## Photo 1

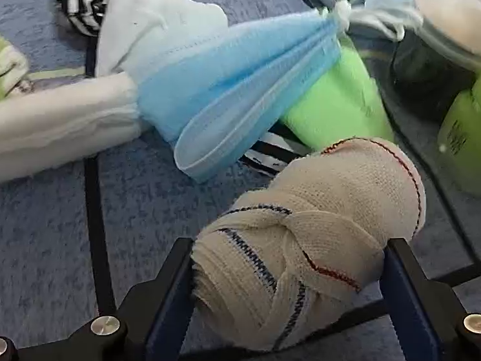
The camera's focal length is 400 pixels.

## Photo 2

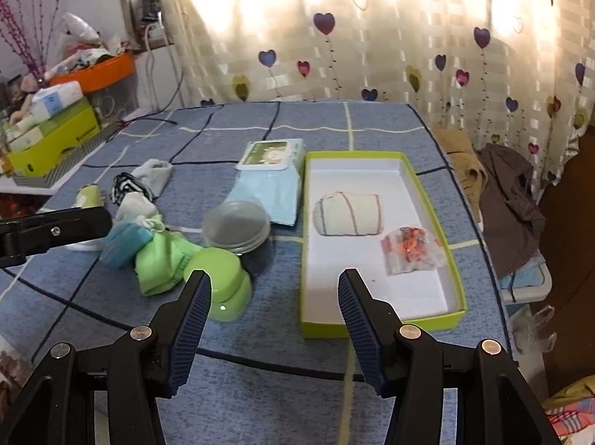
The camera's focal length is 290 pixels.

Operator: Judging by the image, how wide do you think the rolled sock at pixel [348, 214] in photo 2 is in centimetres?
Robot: 4.9
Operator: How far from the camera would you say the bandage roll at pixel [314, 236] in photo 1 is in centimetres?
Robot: 10.3
